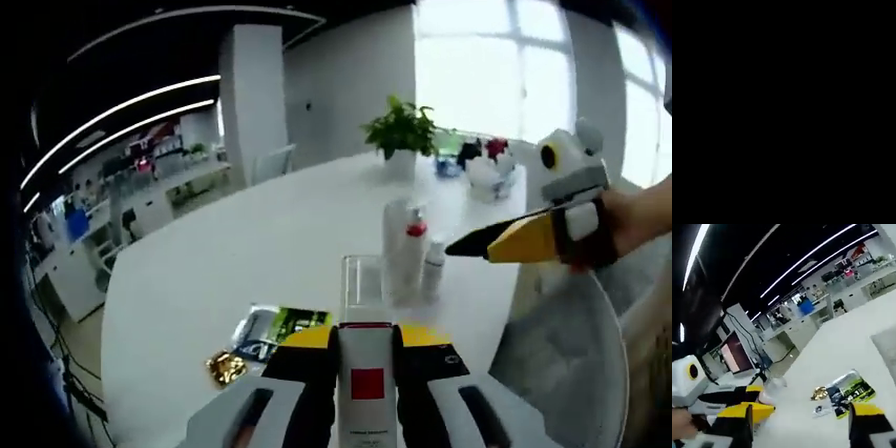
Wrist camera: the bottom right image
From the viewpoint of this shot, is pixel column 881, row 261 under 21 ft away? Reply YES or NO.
YES
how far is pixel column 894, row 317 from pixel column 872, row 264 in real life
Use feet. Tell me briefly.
Going straight from pixel column 872, row 264 to pixel column 894, row 317 covers 15.0 ft.
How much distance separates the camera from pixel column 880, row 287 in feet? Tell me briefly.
From where the picture was taken, pixel column 880, row 287 is about 11.3 ft away.
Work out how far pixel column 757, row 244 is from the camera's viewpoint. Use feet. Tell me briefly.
Pixel column 757, row 244 sits 8.2 ft from the camera.
